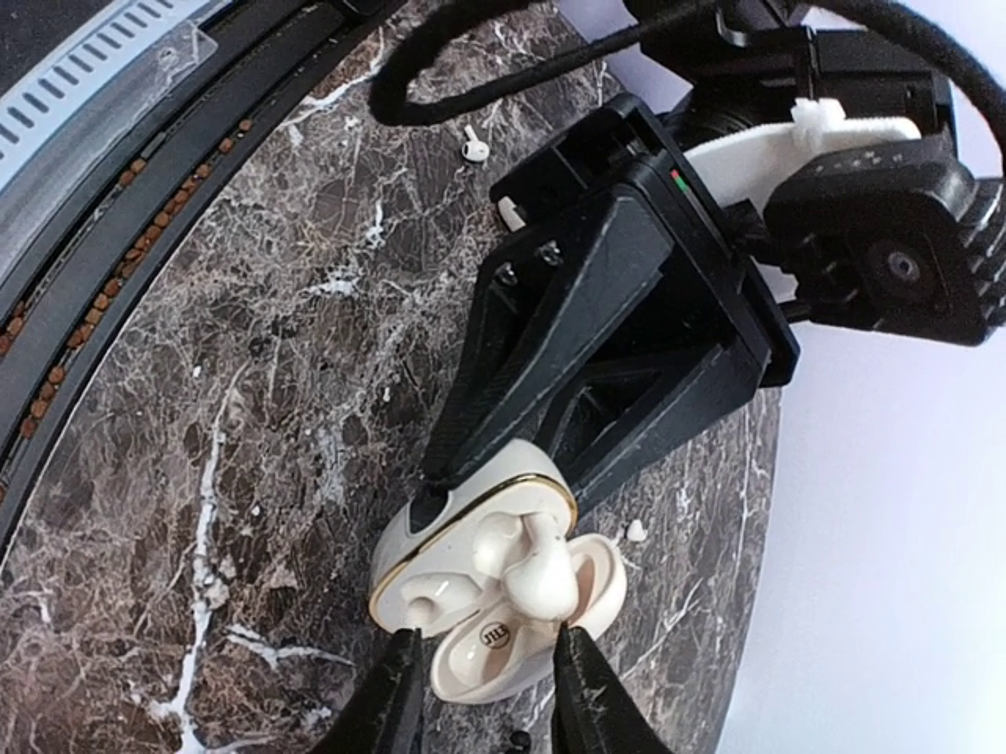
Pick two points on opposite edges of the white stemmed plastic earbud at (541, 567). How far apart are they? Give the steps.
True size ≈ 1.2 cm
Endpoints: (511, 567), (572, 567)
Apparent size = 572 - 511 = 61 px
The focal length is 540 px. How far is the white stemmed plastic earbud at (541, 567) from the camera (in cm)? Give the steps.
Distance from the camera = focal length * true size / apparent size = 540 * 1.2 / 61 = 10.6 cm
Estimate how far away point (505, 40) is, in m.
0.41
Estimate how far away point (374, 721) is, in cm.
6.3
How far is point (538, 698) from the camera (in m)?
0.33
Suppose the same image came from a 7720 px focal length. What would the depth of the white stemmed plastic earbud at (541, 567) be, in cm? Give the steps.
Distance from the camera = focal length * true size / apparent size = 7720 * 1.2 / 61 = 151.9 cm
